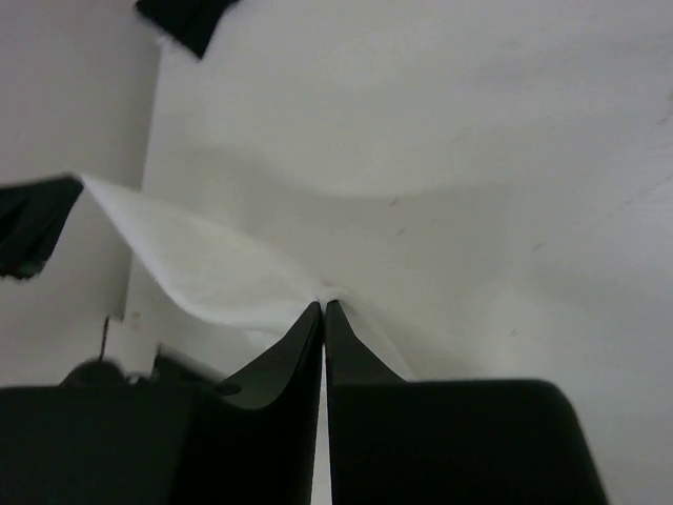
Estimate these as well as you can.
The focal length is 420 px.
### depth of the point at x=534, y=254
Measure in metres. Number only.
0.275

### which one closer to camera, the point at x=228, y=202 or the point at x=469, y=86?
point at x=469, y=86

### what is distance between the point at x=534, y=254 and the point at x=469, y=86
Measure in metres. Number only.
0.139

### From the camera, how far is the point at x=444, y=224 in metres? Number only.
0.321

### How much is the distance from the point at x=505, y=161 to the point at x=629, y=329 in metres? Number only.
0.133

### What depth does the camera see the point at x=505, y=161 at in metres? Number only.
0.293

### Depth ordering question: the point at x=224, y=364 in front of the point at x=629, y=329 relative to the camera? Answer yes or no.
No.

